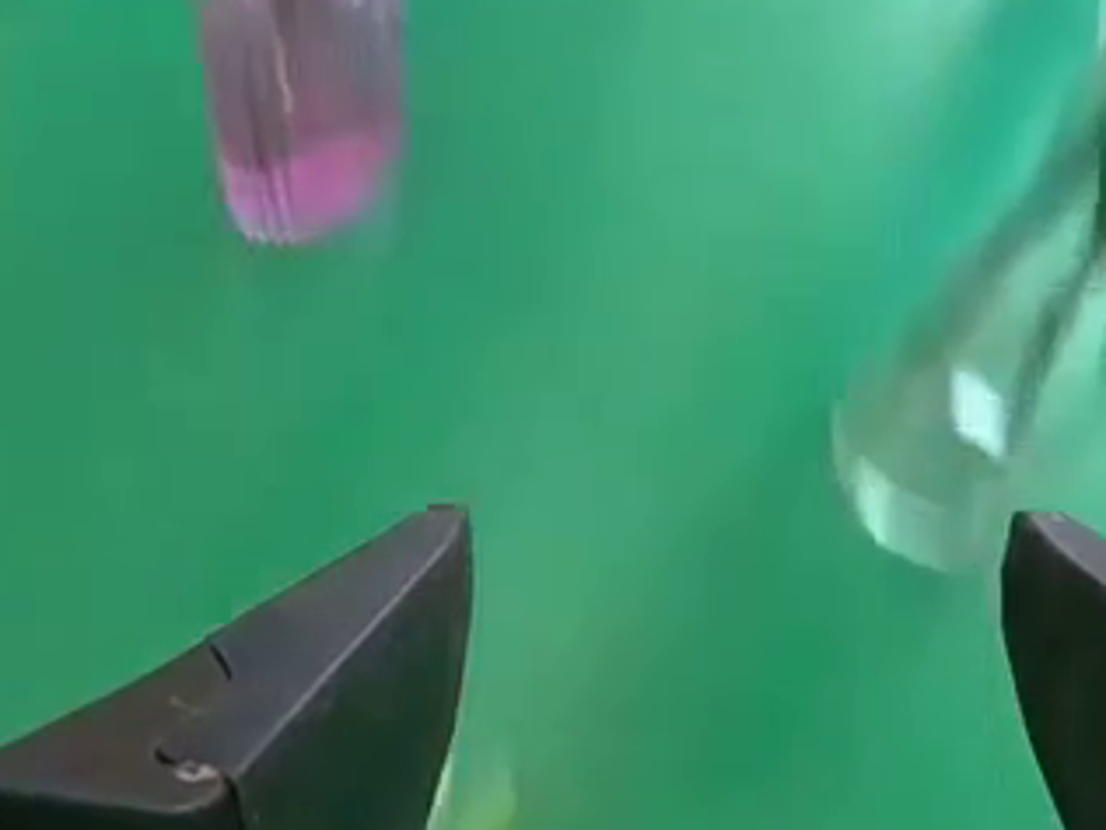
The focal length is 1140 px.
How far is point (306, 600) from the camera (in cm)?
8.4
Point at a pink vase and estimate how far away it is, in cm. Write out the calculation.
Location: (295, 5)
Edge pixels: (208, 64), (400, 64)
Span in the image = 400 − 208 = 192 px
Physical span ≈ 5.3 cm
Distance from the camera = focal length × physical span ÷ span in the image = 1140 × 5.3 ÷ 192 = 31.5 cm
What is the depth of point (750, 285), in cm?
35.0
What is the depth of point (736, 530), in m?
0.298
